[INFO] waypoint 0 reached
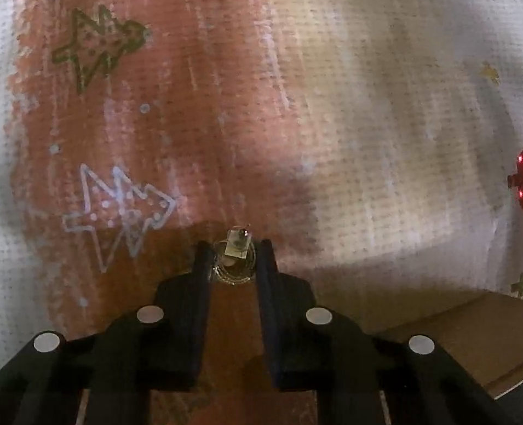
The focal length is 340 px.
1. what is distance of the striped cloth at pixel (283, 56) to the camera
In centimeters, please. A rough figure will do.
Roughly 12 centimetres.
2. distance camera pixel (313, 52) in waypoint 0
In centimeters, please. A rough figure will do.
About 12 centimetres.
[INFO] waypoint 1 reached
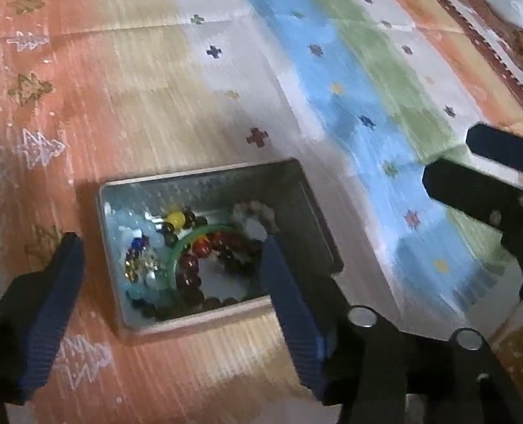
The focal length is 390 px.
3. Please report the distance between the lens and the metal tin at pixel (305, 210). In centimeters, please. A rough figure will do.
That's 27 centimetres.
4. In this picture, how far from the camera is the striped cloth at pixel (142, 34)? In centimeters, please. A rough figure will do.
The striped cloth at pixel (142, 34) sits about 36 centimetres away.
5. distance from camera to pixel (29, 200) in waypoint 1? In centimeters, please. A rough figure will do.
The camera is 24 centimetres from pixel (29, 200) in waypoint 1.
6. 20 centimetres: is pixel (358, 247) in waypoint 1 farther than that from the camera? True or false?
True
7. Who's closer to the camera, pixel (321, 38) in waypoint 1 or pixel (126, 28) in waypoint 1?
Pixel (126, 28) in waypoint 1 sits closer.
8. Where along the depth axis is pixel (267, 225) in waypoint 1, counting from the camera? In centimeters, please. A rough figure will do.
It's 30 centimetres away.
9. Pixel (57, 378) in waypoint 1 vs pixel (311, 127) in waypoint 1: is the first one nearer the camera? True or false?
True
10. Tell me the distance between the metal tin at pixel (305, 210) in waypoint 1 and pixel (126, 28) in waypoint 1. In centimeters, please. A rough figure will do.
Somewhere around 27 centimetres.
